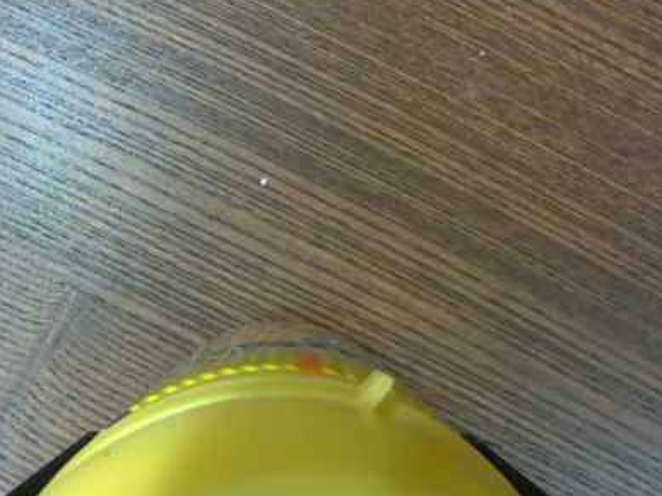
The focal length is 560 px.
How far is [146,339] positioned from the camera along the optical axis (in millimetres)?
128

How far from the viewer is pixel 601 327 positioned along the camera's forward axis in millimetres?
137

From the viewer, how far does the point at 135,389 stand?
127mm

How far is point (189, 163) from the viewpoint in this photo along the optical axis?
0.429 feet

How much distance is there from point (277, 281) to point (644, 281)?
0.087m

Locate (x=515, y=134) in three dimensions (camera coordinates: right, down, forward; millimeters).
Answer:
(44, -27, 138)

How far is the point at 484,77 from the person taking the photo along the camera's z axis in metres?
0.138

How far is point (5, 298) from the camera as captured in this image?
0.412ft

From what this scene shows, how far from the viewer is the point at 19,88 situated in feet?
0.421

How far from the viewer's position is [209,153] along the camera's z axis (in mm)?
131

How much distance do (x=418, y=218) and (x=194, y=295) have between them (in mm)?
56

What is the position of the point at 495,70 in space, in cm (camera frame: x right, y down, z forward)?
(3.9, -4.3, 13.8)

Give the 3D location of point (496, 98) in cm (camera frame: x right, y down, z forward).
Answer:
(4.0, -3.6, 13.8)

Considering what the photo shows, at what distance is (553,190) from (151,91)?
9.9 cm

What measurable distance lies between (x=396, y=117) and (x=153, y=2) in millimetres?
65

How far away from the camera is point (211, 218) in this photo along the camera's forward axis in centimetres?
13.1

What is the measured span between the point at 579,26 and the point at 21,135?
0.138m
